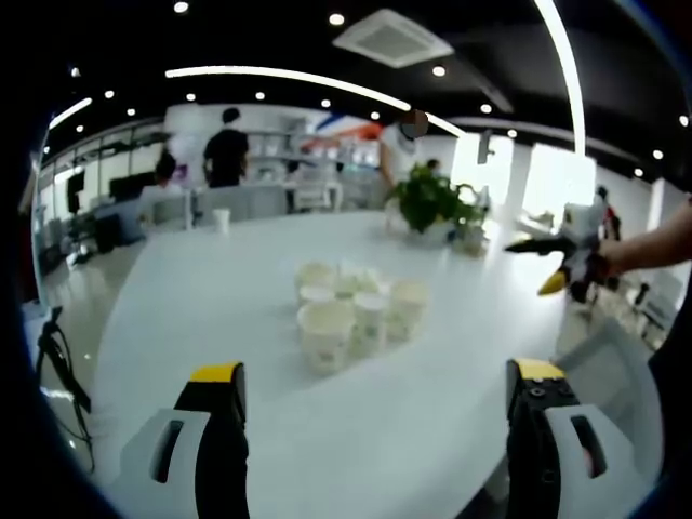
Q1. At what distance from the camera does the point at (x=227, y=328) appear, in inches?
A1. About 13 inches.

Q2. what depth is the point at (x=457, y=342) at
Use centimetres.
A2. It's about 38 centimetres away.

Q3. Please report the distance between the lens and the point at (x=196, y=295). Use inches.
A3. Estimated at 16 inches.

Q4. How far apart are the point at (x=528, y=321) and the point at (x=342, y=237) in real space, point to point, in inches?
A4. I'd say 27 inches.

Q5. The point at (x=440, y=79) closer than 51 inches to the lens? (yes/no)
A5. No

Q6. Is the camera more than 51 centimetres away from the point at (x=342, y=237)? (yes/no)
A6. Yes

